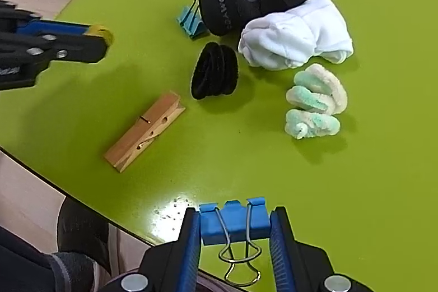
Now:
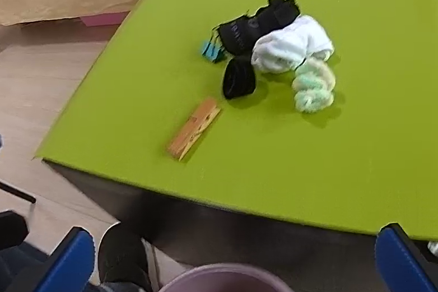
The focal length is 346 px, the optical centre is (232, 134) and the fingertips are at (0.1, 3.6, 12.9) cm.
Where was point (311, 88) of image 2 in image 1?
[311, 110]
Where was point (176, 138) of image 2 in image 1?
[118, 144]
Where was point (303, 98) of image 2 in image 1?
[297, 125]
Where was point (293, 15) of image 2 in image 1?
out of view
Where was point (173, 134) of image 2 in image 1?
[118, 136]
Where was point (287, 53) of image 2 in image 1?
[285, 49]
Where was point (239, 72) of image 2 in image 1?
[215, 65]
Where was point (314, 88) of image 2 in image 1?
[315, 111]
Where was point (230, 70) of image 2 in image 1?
[204, 59]
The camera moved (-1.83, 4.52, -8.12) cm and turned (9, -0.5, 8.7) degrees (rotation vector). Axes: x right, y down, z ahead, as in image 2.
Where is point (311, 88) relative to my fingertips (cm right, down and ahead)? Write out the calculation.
Match in image 1: (311, 110)
Lens distortion: small
Without the rotation = (311, 110) rotated by (-9, 0.5, -8.7) degrees = (314, 152)
Disparity in y = 152 - 88 = 64 px
Pixels from centre = 152 - 134 = 18 px
Depth = (focal length · move down - pixels from centre · move ahead) / disparity = (346 · 4.52 - 18 · (-8.12)) / 64 = (1563.92 - (-146.16)) / 64 = 1710.08 / 64 = 26.7 cm
Right of the camera ≈ 6.3 cm
Down from the camera ≈ -3.6 cm
From the fingertips = (right, down, depth) - fingertips = (6.3, -3.6, 26.7) - (0.1, 3.6, 12.9) = (6.2, -7.2, 13.8) cm
Between the fingers? no
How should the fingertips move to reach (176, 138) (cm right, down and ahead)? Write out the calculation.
Match in image 1: (118, 144)
Lens distortion: small
Without the rotation = (118, 144) rotated by (-9, 0.5, -8.7) degrees = (126, 216)
Disparity in y = 216 - 138 = 78 px
Pixels from centre = 216 - 134 = 82 px
Depth = (focal length · move down - pixels from centre · move ahead) / disparity = (346 · 4.52 - 82 · (-8.12)) / 78 = (1563.92 - (-665.84)) / 78 = 2229.76 / 78 = 28.6 cm
Right of the camera = (x - centre x) · depth / focal length = (176 - 232) · 28.6 / 346 = -4.6 cm
Down from the camera = (y - centre y) · depth / focal length = (138 - 134) · 28.6 / 346 = 0.3 cm
From the fingertips = (right, down, depth) - fingertips = (-4.6, 0.3, 28.6) - (0.1, 3.6, 12.9) = (-4.7, -3.3, 15.7) cm
Between the fingers? no
